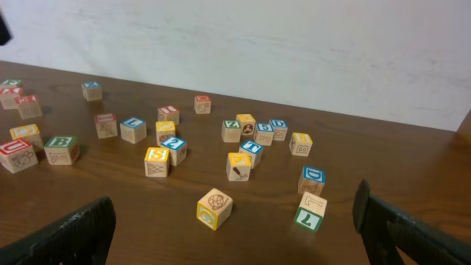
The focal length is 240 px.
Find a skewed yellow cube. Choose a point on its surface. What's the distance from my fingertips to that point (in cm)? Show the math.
Where the fingertips would meet: at (232, 219), depth ≈ 9.5 cm
Skewed yellow cube: at (164, 126), depth ≈ 39.5 cm
Ahead = object depth − fingertip depth = 39.5 − 9.5 = 30.0 cm
Right of the fingertips ≈ -11.3 cm
Down from the fingertips ≈ -4.3 cm
Distance = √(ahead² + right² + down²) = √(30.0² + (-11.3)² + (-4.3)²) = 32.3 cm
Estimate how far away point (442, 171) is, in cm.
44.8
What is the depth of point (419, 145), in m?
0.526
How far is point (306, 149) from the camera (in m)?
0.424
